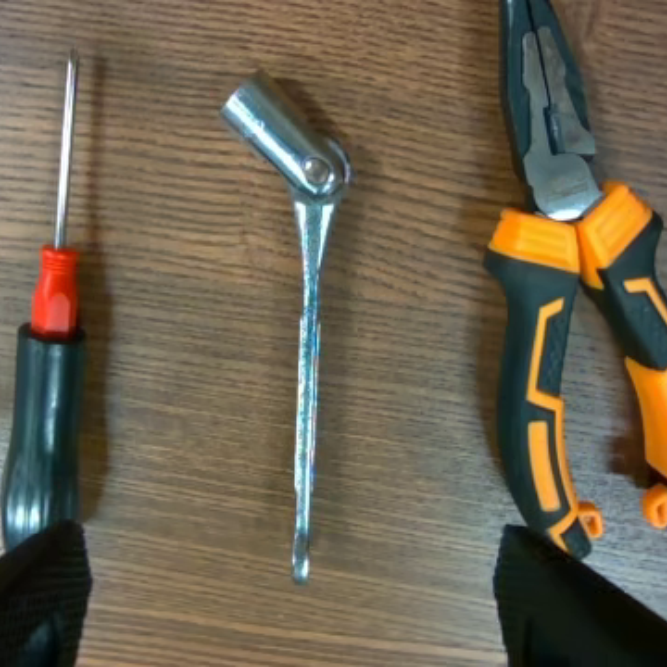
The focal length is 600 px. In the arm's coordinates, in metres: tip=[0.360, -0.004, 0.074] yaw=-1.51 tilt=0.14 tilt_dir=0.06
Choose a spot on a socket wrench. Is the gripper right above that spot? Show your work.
Socket wrench: pixel (306, 317)
Going straight down, the gripper lands at: (293, 373)
Offset right in the picture ~ 0.003 m
Offset up in the picture ~ 0.017 m
Picture right, in the arm's axes = (cos(yaw), sin(yaw)) = (cos(-1.51), sin(-1.51)) = (0.061, -0.998)
Picture up, in the arm's axes = (-sin(yaw), cos(yaw)) = (0.998, 0.061)
Move = offset right * picture right + offset up * picture up = 0.003 * (0.061, -0.998) + 0.017 * (0.998, 0.061) = (0.017, -0.002) m
Target = tip + move = (0.360, -0.004) + (0.017, -0.002) = (0.377, -0.006) m
Distance to move = sqrt(0.017**2 + (-0.002)**2) = 0.017 m
Lined up (within 0.02 m)? 0.017 < 0.02, so yes
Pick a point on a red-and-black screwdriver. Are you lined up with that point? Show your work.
Red-and-black screwdriver: pixel (47, 401)
Going straight down, the gripper lands at: (293, 373)
Offset right in the picture ~ -0.068 m
Offset up in the picture ~ -0.005 m
Picture right, in the arm's axes = (cos(yaw), sin(yaw)) = (cos(-1.51), sin(-1.51)) = (0.061, -0.998)
Picture up, in the arm's axes = (-sin(yaw), cos(yaw)) = (0.998, 0.061)
Move = offset right * picture right + offset up * picture up = -0.068 * (0.061, -0.998) + (-0.005) * (0.998, 0.061) = (-0.009, 0.068) m
Target = tip + move = (0.360, -0.004) + (-0.009, 0.068) = (0.351, 0.064) m
Distance to move = sqrt((-0.009)**2 + 0.068**2) = 0.069 m
Lined up (within 0.02 m)? 0.069 >= 0.02, so no
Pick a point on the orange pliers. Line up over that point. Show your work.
Orange pliers: pixel (656, 338)
Going straight down, the gripper lands at: (293, 373)
Offset right in the picture ~ 0.091 m
Offset up in the picture ~ 0.016 m
Picture right, in the arm's axes = (cos(yaw), sin(yaw)) = (cos(-1.51), sin(-1.51)) = (0.061, -0.998)
Picture up, in the arm's axes = (-sin(yaw), cos(yaw)) = (0.998, 0.061)
Move = offset right * picture right + offset up * picture up = 0.091 * (0.061, -0.998) + 0.016 * (0.998, 0.061) = (0.022, -0.090) m
Target = tip + move = (0.360, -0.004) + (0.022, -0.090) = (0.382, -0.094) m
Distance to move = sqrt(0.022**2 + (-0.090)**2) = 0.093 m
Lined up already (within 0.02 m)? 0.093 >= 0.02, so no
